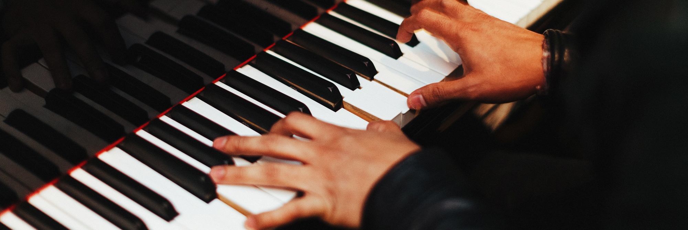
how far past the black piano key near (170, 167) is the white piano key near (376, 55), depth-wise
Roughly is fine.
That's about 13 centimetres.
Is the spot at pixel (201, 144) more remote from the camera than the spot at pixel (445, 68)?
no
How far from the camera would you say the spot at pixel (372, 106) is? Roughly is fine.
I'd estimate 56 centimetres.
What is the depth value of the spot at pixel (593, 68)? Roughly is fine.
56 centimetres, roughly.
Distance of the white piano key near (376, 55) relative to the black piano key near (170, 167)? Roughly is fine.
About 23 centimetres.
